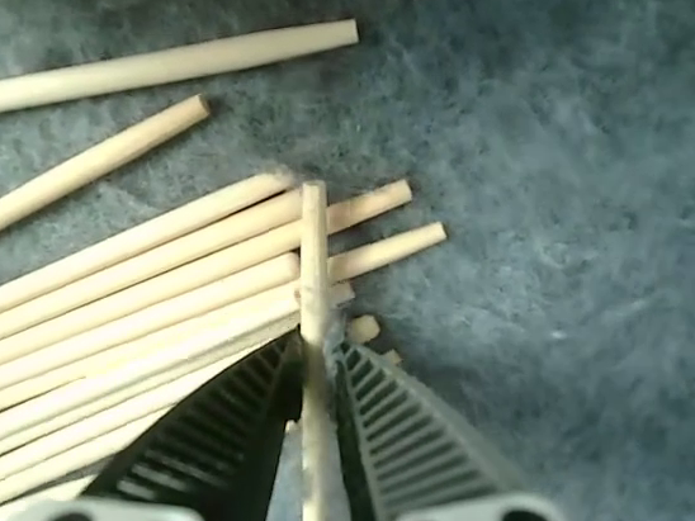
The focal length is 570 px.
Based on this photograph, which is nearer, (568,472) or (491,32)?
(491,32)

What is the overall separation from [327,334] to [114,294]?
0.157 ft

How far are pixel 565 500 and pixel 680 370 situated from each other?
1.65 inches

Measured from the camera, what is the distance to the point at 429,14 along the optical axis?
0.331 feet

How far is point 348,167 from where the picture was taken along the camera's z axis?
0.369ft

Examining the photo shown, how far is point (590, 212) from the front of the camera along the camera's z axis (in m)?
0.113

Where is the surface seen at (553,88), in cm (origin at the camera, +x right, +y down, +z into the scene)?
(3.7, -3.1, 10.5)

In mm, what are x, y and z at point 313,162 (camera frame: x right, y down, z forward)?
(-7, -19, 113)

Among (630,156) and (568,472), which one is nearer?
(630,156)

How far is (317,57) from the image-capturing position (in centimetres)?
10.5

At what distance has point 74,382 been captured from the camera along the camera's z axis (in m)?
0.135

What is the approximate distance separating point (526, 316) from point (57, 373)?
0.354 ft

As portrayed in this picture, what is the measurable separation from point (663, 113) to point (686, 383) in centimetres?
6.0

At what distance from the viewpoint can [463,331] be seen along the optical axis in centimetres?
12.5

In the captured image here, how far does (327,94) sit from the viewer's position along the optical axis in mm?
107

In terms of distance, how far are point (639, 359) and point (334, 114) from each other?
83 mm

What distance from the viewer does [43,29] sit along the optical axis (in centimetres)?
10.6

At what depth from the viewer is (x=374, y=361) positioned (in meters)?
0.117

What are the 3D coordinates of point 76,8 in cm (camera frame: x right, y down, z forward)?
(-5.0, -4.6, 10.4)

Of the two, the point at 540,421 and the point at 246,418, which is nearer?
the point at 246,418

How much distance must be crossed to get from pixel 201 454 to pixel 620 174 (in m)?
0.091
